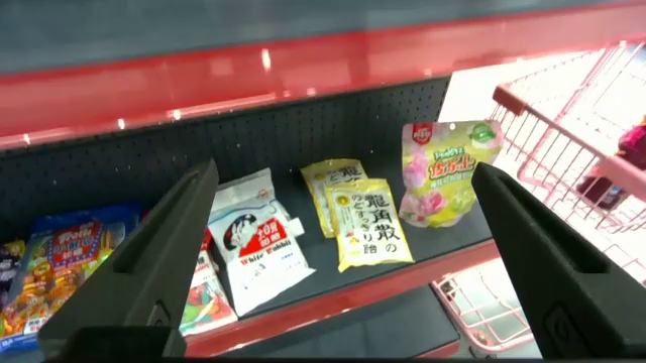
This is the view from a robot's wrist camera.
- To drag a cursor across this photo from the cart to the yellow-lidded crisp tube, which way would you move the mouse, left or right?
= left
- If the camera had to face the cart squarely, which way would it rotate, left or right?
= right
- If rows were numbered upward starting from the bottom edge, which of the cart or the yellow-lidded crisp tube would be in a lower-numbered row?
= the yellow-lidded crisp tube
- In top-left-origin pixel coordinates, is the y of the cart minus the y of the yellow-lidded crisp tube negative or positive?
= negative
